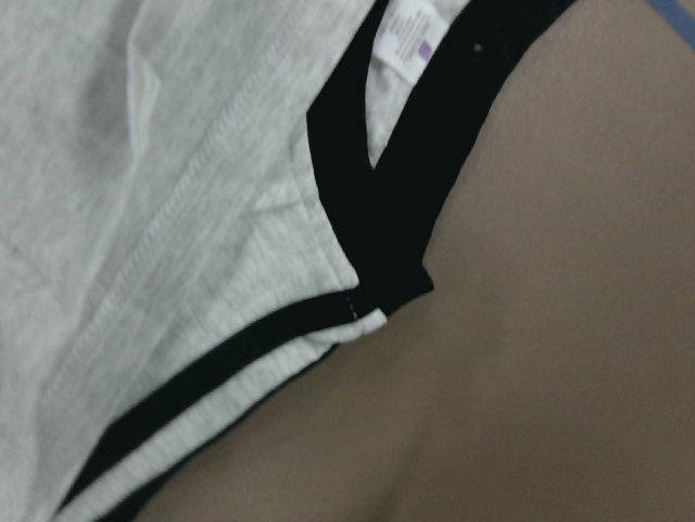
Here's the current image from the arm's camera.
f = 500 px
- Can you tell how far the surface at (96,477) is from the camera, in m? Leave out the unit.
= 0.156
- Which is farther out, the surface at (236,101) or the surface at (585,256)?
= surface at (585,256)
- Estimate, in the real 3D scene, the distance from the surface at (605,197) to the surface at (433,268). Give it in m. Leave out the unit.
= 0.078
